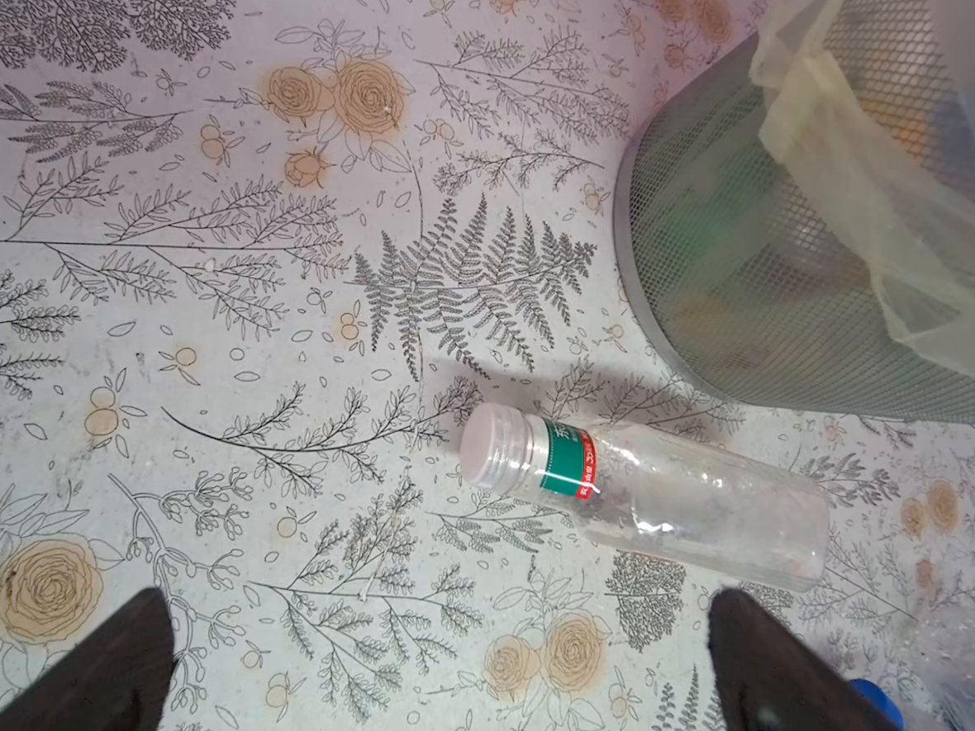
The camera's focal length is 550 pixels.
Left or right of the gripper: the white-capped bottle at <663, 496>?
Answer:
Right
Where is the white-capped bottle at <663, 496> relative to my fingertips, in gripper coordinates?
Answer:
Right by 10.2 cm, down by 11.1 cm, forward by 13.3 cm
